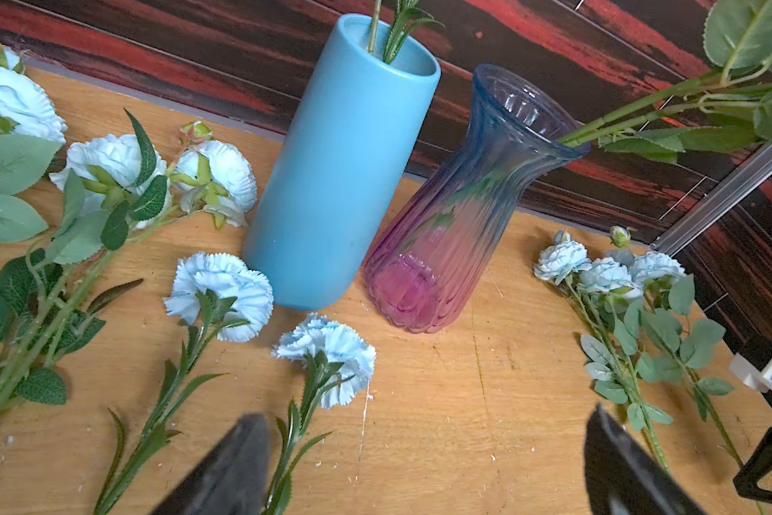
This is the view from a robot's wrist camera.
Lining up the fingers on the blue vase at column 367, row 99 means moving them 29 millimetres to the left and 27 millimetres up.
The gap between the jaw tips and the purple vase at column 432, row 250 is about 244 millimetres.
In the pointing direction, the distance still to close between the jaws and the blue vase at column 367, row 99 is 180 millimetres.
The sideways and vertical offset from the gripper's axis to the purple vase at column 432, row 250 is 14 millimetres to the right and 101 millimetres down.
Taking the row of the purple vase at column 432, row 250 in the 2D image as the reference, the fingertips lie below it.
